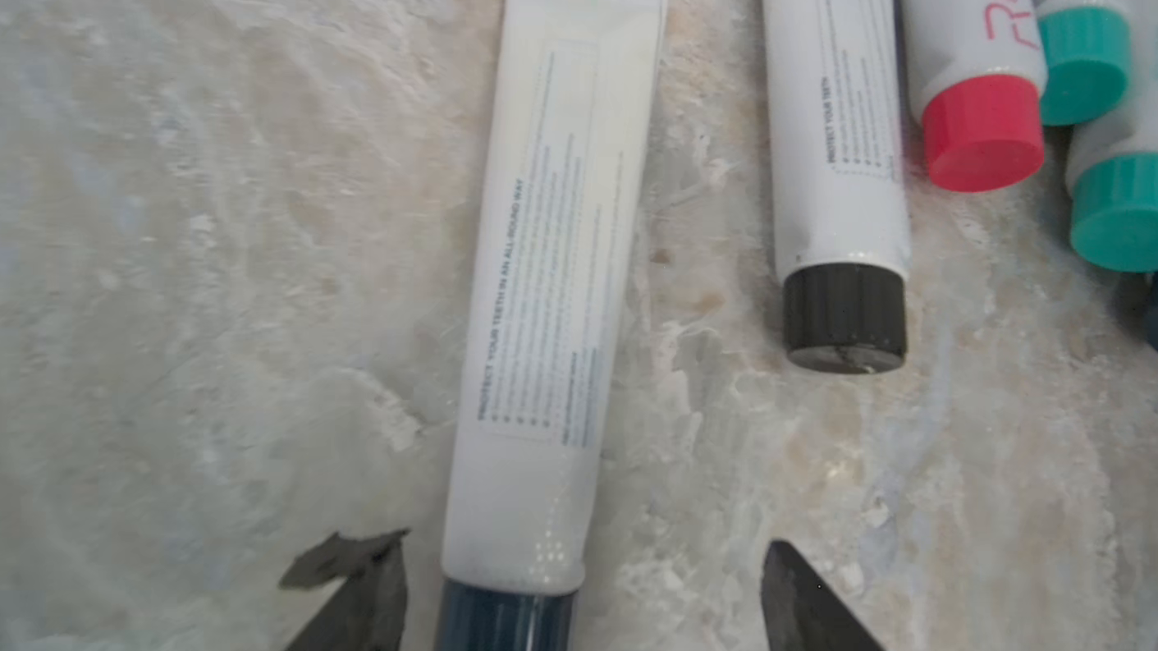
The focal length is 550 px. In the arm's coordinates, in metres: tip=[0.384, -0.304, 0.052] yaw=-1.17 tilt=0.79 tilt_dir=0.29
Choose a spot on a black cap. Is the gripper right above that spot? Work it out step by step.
Black cap: pixel (846, 318)
Where the gripper would land: (578, 534)
Error right in the picture: about 0.059 m
Error up in the picture: about 0.041 m
Picture right, in the arm's axes = (cos(yaw), sin(yaw)) = (cos(-1.17), sin(-1.17)) = (0.390, -0.921)
Picture up, in the arm's axes = (-sin(yaw), cos(yaw)) = (0.921, 0.390)
Move = error right * picture right + error up * picture up = 0.059 * (0.390, -0.921) + 0.041 * (0.921, 0.390) = (0.061, -0.038) m
Goal = tip + move = (0.384, -0.304) + (0.061, -0.038) = (0.445, -0.342) m
Distance to move = sqrt(0.061^2 + (-0.038)^2) = 0.072 m
Lined up (within 0.02 m)? 0.072 >= 0.02, so no
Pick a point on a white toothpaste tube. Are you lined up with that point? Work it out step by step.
White toothpaste tube: pixel (551, 261)
Where the gripper would land: (578, 534)
Error right in the picture: about -0.006 m
Error up in the picture: about 0.055 m
Picture right, in the arm's axes = (cos(yaw), sin(yaw)) = (cos(-1.17), sin(-1.17)) = (0.390, -0.921)
Picture up, in the arm's axes = (-sin(yaw), cos(yaw)) = (0.921, 0.390)
Move = error right * picture right + error up * picture up = -0.006 * (0.390, -0.921) + 0.055 * (0.921, 0.390) = (0.048, 0.027) m
Goal = tip + move = (0.384, -0.304) + (0.048, 0.027) = (0.432, -0.277) m
Distance to move = sqrt(0.048^2 + 0.027^2) = 0.055 m
Lined up (within 0.02 m)? 0.055 >= 0.02, so no
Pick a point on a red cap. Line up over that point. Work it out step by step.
Red cap: pixel (984, 135)
Where the gripper would land: (578, 534)
Error right in the picture: about 0.101 m
Error up in the picture: about 0.085 m
Picture right, in the arm's axes = (cos(yaw), sin(yaw)) = (cos(-1.17), sin(-1.17)) = (0.390, -0.921)
Picture up, in the arm's axes = (-sin(yaw), cos(yaw)) = (0.921, 0.390)
Move = error right * picture right + error up * picture up = 0.101 * (0.390, -0.921) + 0.085 * (0.921, 0.390) = (0.118, -0.060) m
Goal = tip + move = (0.384, -0.304) + (0.118, -0.060) = (0.502, -0.364) m
Distance to move = sqrt(0.118^2 + (-0.060)^2) = 0.132 m
Lined up already (within 0.02 m)? 0.132 >= 0.02, so no
